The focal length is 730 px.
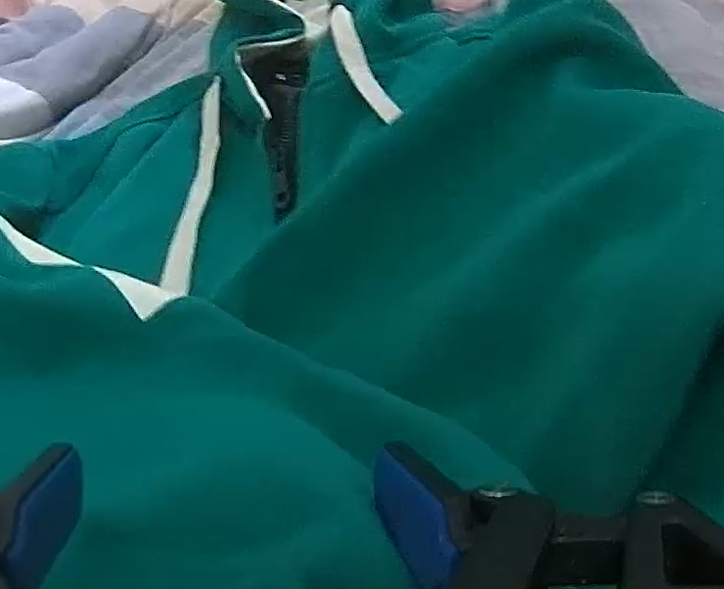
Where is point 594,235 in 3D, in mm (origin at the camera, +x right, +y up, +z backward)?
(70, 17, -208)

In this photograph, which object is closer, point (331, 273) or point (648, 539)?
point (648, 539)

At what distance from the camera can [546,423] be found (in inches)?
7.00

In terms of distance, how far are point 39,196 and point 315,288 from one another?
255 mm

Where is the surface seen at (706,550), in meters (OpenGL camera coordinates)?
(0.045, -0.031, -0.080)

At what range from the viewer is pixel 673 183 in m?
0.200

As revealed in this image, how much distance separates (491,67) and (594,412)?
14.8 cm

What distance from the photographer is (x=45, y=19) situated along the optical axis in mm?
604

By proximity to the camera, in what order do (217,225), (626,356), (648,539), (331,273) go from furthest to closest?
(217,225), (331,273), (626,356), (648,539)

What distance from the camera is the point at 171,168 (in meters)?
0.387

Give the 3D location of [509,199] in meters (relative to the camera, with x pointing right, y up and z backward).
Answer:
(0.051, 0.032, -0.242)

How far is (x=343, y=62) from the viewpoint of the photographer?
0.364 metres

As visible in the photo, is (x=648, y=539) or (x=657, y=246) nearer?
(x=648, y=539)

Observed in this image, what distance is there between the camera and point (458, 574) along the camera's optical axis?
0.253ft

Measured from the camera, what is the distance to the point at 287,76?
41.5 centimetres

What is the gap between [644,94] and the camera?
0.236 m

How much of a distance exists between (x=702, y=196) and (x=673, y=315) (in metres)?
0.045

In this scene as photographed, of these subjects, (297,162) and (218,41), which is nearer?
(297,162)

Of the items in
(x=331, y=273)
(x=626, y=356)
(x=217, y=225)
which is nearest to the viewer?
(x=626, y=356)

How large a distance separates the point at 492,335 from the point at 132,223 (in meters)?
0.217

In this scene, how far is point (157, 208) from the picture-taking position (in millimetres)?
363

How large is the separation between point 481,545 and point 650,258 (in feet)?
0.402

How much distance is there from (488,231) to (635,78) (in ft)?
0.315
